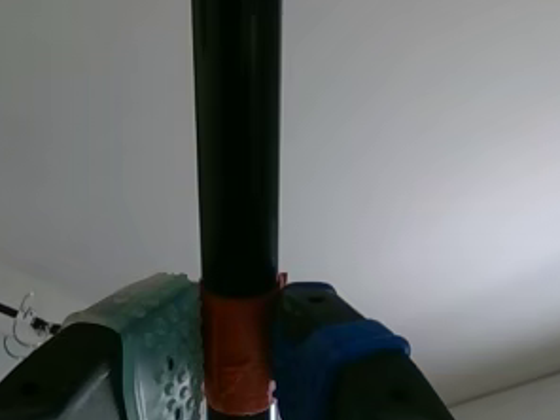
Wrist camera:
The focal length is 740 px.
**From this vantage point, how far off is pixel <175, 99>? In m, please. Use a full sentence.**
The estimated depth of pixel <175, 99> from the camera is 1.59 meters.

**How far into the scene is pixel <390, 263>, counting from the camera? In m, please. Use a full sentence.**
The camera is separated from pixel <390, 263> by 1.92 meters.

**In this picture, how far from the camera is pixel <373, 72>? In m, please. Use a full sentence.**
Pixel <373, 72> is at a depth of 1.40 meters.

